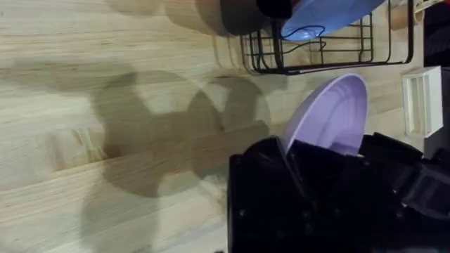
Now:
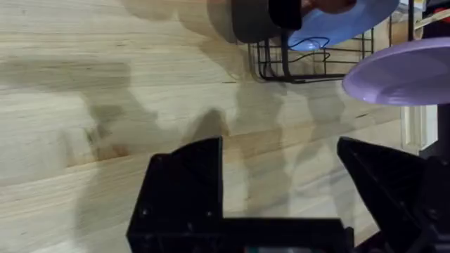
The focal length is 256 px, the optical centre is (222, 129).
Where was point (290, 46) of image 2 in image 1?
[283, 36]
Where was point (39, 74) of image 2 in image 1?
[22, 78]
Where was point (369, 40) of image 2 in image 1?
[368, 26]
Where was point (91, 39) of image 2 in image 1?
[75, 39]
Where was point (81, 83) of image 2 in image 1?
[67, 84]
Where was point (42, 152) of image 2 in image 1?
[30, 157]
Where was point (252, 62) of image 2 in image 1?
[245, 55]
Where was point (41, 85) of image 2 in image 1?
[25, 88]
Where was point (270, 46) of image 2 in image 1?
[262, 38]
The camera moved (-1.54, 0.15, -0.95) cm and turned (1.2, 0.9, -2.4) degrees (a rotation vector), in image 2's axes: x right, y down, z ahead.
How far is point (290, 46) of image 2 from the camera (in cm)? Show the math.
In image 1: (283, 36)
Lens distortion: small
With the camera's turn undone = (283, 36) rotated by (-1.2, -0.9, 2.4) degrees = (282, 45)
Disparity in x = 282 - 290 = -8 px, too small to triangulate
Depth by eye ≈ 47.3 cm
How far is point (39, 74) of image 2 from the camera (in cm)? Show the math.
In image 1: (22, 78)
Lens distortion: small
With the camera's turn undone = (22, 78) rotated by (-1.2, -0.9, 2.4) degrees = (19, 74)
Disparity in x = 19 - 39 = -20 px
Pixels from centre = 19 - 222 = -203 px
Depth = (focal length * move right - pixels from centre * move ahead) / disparity = (256 * (-1.54) - (-203) * (-0.95)) / (-20) = (-394.24 - 192.85) / (-20) = -587.09 / (-20) = 29.4 cm
